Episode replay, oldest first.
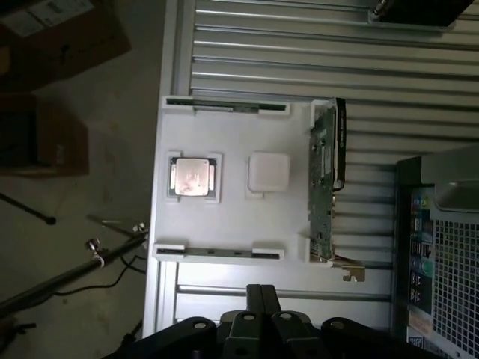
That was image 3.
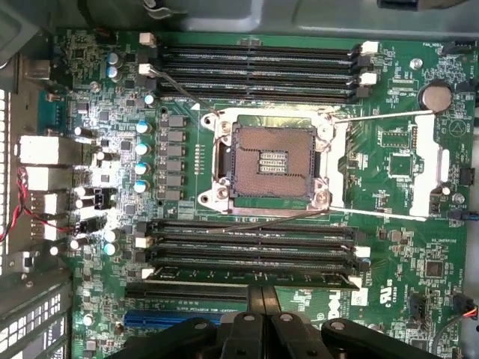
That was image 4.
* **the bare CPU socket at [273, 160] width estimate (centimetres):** 5.8
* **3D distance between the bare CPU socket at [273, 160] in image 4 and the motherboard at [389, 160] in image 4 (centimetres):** 8.4
